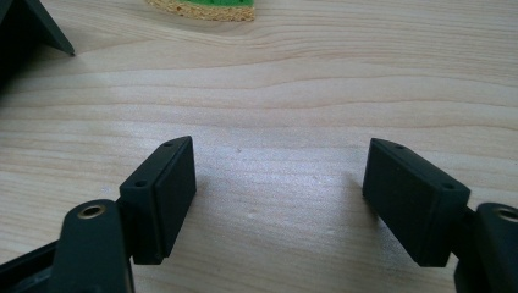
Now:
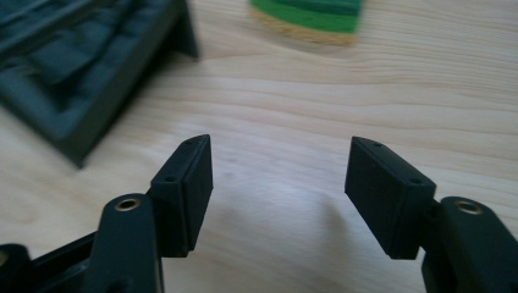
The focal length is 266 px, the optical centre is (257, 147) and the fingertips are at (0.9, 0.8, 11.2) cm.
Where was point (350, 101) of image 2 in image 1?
[250, 84]
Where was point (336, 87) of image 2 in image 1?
[235, 69]
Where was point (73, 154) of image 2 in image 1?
out of view
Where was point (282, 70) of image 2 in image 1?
[174, 55]
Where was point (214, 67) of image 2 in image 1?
[93, 61]
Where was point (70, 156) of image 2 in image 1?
out of view
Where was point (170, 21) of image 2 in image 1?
[7, 7]
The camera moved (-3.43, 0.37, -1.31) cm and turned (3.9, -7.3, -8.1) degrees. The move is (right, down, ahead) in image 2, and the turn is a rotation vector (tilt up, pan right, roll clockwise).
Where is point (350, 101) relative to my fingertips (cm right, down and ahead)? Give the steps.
In image 1: (250, 84)
Lens distortion: small
With the camera's turn undone = (250, 84) rotated by (-3.9, 7.3, 8.1) degrees = (291, 104)
Shift in x = 291 - 350 = -59 px
Pixels from centre = 291 - 257 = 34 px
Depth = (focal length * move right - pixels from centre * move ahead) / shift = (266 * (-3.43) - 34 * (-1.31)) / (-59) = (-912.38 - (-44.54)) / (-59) = -867.84 / (-59) = 14.7 cm
Right of the camera = (x - centre x) * depth / focal length = (350 - 257) * 14.7 / 266 = 5.1 cm
Down from the camera = (y - centre y) * depth / focal length = (101 - 147) * 14.7 / 266 = -2.5 cm
Offset = (right, down, depth) - fingertips = (5.1, -2.5, 14.7) - (0.9, 0.8, 11.2) = (4.2, -3.3, 3.5) cm
Would the fingertips close on that exact spot? no
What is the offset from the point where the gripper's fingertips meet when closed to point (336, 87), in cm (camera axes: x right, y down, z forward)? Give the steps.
In image 1: (235, 69)
Lens distortion: small
With the camera's turn undone = (235, 69) rotated by (-3.9, 7.3, 8.1) degrees = (279, 88)
Shift in x = 279 - 336 = -57 px
Pixels from centre = 279 - 257 = 22 px
Depth = (focal length * move right - pixels from centre * move ahead) / shift = (266 * (-3.43) - 22 * (-1.31)) / (-57) = (-912.38 - (-28.82)) / (-57) = -883.56 / (-57) = 15.5 cm
Right of the camera = (x - centre x) * depth / focal length = (336 - 257) * 15.5 / 266 = 4.6 cm
Down from the camera = (y - centre y) * depth / focal length = (87 - 147) * 15.5 / 266 = -3.5 cm
Offset = (right, down, depth) - fingertips = (4.6, -3.5, 15.5) - (0.9, 0.8, 11.2) = (3.7, -4.3, 4.3) cm
Would the fingertips close on that exact spot? no
